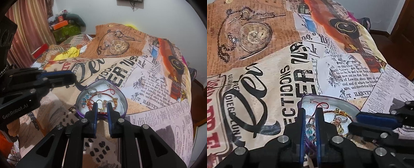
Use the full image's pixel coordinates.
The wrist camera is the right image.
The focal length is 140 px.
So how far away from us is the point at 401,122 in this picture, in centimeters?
12.8 centimeters
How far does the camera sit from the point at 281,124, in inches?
8.3 inches
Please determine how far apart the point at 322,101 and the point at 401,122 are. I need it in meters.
0.130 meters
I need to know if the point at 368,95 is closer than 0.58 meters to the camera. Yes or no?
Yes
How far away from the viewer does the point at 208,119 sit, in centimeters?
18.4 centimeters
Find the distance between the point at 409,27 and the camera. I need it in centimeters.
151.4 centimeters
